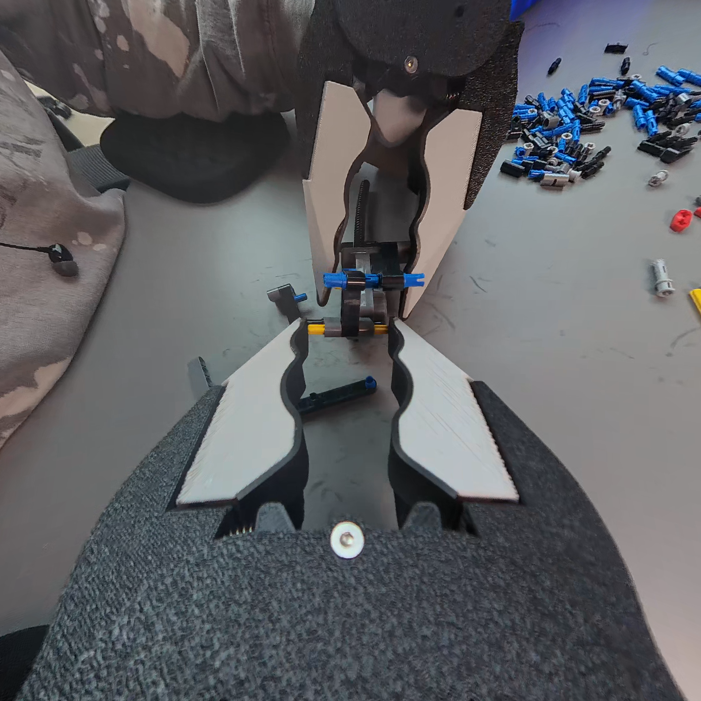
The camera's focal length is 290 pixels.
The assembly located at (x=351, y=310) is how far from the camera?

5.2 inches.

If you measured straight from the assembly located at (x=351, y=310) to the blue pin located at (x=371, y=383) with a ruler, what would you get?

1.9 inches.

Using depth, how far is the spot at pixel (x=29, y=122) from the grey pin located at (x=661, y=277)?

15.9 inches.

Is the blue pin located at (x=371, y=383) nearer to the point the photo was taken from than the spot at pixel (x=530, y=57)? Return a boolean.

True

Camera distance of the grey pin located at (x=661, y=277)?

6.8 inches.

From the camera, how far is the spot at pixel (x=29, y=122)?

7.5 inches.

